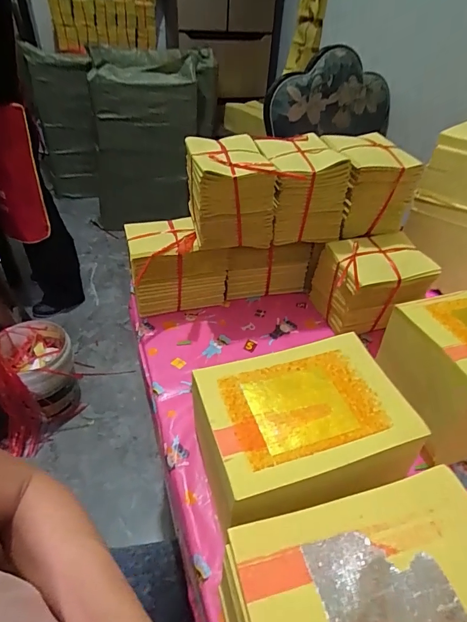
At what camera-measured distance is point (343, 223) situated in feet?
2.211

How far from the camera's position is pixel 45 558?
11.51 inches

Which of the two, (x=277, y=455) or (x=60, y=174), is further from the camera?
(x=60, y=174)

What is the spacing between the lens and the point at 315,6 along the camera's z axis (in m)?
1.934

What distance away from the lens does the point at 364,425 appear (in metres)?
0.429

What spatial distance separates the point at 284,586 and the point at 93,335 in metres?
1.546

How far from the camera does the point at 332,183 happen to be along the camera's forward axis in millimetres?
618

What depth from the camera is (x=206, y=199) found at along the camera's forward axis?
58.9 centimetres

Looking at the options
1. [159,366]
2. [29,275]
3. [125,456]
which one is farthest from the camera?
[29,275]

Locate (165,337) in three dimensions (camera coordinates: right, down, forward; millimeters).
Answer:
(-116, 45, 671)

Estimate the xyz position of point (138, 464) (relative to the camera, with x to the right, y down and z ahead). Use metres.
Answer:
(-0.306, 0.496, 1.262)

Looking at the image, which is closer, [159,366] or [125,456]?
[159,366]

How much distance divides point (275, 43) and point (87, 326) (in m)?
1.671

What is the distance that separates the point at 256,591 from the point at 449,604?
0.504ft

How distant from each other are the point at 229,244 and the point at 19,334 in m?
1.045

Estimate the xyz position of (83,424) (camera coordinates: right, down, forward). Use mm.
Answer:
(-528, 397, 1373)

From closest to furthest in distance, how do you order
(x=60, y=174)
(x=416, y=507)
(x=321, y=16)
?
(x=416, y=507) < (x=321, y=16) < (x=60, y=174)

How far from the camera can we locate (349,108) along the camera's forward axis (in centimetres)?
123.8

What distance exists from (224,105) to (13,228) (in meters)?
1.644

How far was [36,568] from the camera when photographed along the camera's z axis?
0.291m

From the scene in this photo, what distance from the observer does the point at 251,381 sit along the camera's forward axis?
1.529 ft

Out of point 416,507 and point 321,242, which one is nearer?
point 416,507

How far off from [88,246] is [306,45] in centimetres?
177.1
